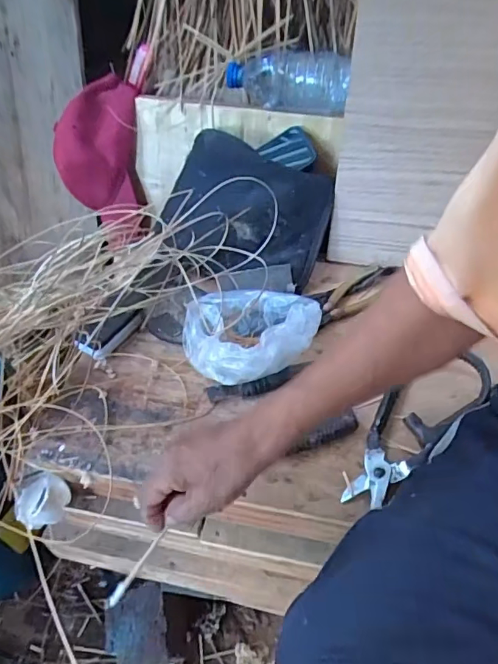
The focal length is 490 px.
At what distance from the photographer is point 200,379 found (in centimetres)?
57.1

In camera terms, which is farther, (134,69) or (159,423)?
(134,69)

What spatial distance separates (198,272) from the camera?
66.7 centimetres

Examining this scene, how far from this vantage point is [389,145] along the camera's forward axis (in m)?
0.617

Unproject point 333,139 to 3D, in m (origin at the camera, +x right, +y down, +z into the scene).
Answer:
(0.118, -0.269, 0.683)

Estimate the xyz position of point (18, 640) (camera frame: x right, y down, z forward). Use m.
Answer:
(-0.321, 0.429, 0.678)

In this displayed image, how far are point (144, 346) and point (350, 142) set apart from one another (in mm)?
371

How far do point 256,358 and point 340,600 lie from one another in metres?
0.243

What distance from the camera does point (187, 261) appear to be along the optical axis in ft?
2.210

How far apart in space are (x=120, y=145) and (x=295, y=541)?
0.577 meters

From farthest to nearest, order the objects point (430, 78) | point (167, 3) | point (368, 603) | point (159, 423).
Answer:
point (167, 3), point (430, 78), point (159, 423), point (368, 603)

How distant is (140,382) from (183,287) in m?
0.138

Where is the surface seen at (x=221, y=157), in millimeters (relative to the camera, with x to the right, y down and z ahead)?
(-37, -239, 668)

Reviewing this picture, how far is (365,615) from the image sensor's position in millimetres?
352

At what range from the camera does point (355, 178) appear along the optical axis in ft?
2.132

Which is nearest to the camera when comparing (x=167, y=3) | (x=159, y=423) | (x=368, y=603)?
(x=368, y=603)

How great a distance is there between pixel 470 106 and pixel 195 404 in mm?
497

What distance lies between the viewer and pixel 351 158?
0.636 meters

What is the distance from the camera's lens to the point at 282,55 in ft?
2.210

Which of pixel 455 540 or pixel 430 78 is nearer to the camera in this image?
pixel 455 540

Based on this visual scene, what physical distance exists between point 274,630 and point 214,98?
0.789 m

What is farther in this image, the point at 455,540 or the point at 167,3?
the point at 167,3

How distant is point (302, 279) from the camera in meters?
0.662
